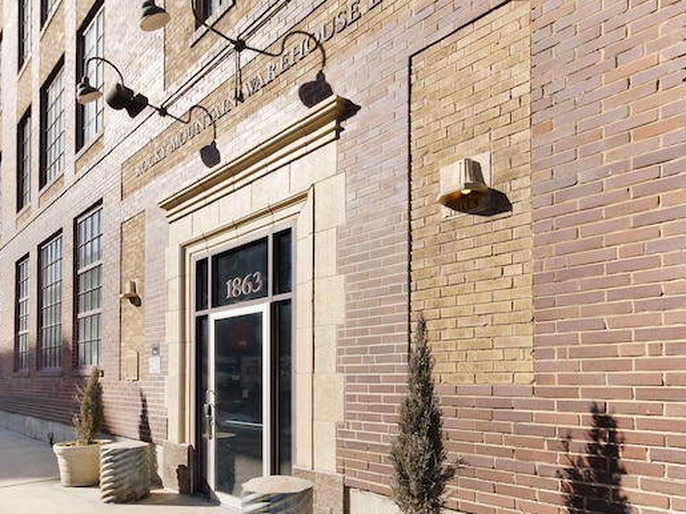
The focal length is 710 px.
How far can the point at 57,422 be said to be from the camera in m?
13.2

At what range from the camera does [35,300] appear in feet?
50.7

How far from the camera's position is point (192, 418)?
345 inches

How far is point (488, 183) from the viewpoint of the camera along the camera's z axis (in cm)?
500

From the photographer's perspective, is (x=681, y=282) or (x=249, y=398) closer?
(x=681, y=282)

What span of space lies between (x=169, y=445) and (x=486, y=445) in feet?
17.3

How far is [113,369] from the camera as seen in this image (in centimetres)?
1095

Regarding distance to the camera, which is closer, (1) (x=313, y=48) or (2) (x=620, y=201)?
(2) (x=620, y=201)

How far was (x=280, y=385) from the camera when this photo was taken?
729 cm

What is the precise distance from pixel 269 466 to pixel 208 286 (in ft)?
8.27

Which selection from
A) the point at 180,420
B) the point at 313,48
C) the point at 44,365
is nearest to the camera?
the point at 313,48

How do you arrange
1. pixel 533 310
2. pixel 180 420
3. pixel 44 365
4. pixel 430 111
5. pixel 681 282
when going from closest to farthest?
pixel 681 282 → pixel 533 310 → pixel 430 111 → pixel 180 420 → pixel 44 365

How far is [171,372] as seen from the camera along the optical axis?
30.0ft

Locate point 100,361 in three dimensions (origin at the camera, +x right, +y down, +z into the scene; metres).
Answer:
(-4.00, 1.72, 11.61)

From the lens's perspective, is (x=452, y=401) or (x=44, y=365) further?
(x=44, y=365)

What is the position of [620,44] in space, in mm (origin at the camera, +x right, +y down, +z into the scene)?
(1681, -1290, 4311)

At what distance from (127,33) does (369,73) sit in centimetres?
649

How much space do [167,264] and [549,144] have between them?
6232mm

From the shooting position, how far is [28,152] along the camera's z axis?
55.9ft

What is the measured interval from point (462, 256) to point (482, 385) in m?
0.93

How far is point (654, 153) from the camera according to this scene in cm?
407

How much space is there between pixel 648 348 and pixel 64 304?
11862 millimetres

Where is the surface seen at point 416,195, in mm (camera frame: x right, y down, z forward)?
(583, -494, 5640)
